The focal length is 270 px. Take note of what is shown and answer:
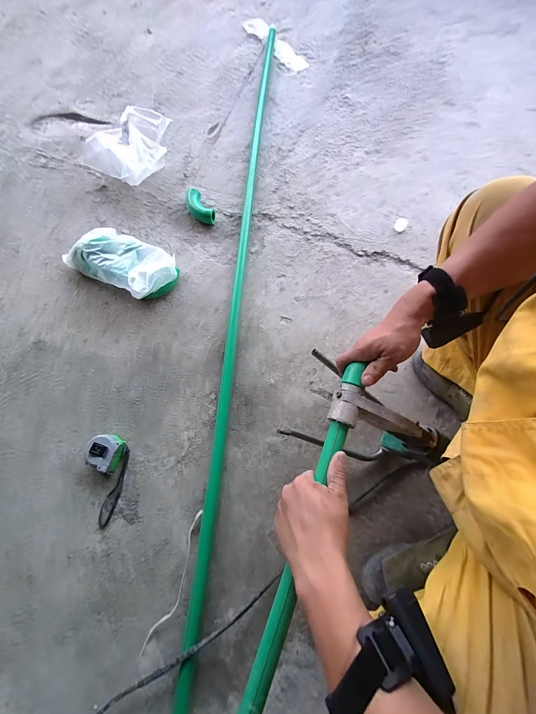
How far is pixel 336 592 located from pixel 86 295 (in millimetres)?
733

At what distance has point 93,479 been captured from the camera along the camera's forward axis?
53.8 cm

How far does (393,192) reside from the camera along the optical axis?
0.76 metres

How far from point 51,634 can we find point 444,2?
2081 millimetres

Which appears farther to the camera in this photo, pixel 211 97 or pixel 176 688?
pixel 211 97

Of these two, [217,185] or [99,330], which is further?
[217,185]

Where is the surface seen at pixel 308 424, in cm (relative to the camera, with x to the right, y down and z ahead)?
(8.7, 14.5, 58.1)

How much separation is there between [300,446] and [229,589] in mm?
285

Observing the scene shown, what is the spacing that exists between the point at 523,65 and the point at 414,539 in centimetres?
147.9

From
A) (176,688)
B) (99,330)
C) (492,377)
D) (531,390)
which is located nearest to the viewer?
(531,390)

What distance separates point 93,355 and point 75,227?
356mm

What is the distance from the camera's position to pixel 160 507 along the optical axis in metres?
0.53

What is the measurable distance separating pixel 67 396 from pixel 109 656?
0.47m

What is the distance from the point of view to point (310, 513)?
1.015 ft

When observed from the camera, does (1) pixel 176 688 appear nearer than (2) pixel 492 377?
No

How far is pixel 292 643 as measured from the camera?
0.48 m

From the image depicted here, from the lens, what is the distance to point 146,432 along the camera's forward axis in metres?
0.57

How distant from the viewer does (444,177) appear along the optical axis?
773mm

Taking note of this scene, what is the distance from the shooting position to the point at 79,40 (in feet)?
2.84

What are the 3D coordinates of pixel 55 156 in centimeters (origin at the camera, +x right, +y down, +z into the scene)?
(-58.9, -55.6, 75.2)

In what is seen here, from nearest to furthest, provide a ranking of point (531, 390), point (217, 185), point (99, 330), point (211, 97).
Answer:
point (531, 390), point (99, 330), point (217, 185), point (211, 97)

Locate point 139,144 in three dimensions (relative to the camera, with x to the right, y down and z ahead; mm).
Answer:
(-325, -536, 684)

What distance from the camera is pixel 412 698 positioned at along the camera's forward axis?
0.664ft
